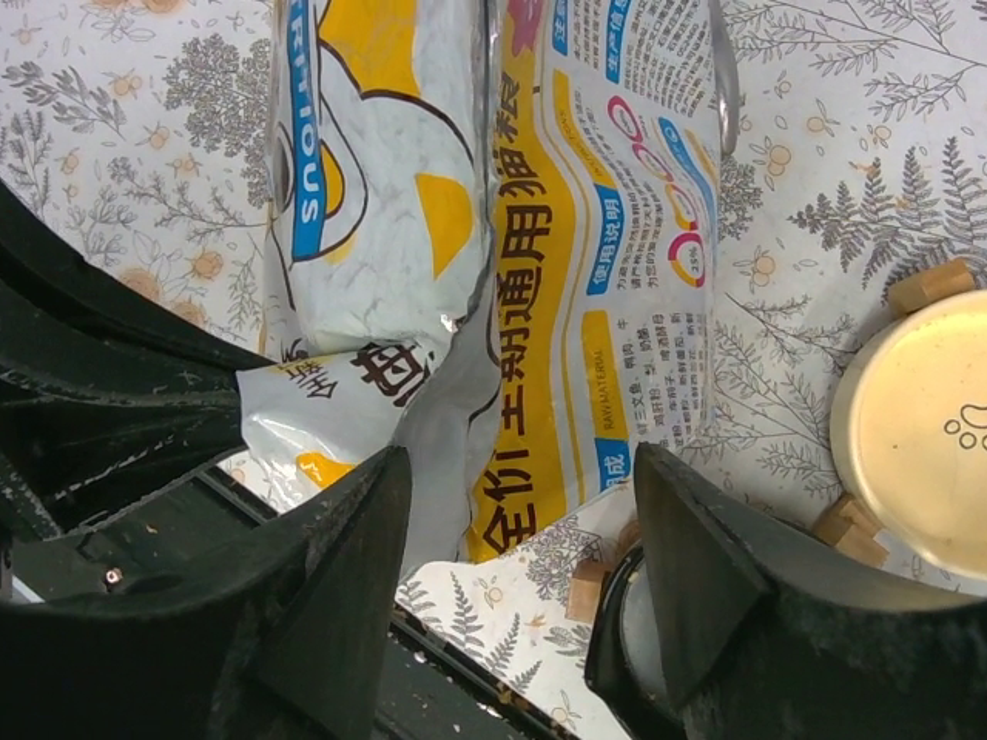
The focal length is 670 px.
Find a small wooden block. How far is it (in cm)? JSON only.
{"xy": [943, 281], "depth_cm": 29.5}
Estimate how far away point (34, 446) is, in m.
0.166
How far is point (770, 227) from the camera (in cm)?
35.6
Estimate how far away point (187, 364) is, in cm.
18.2
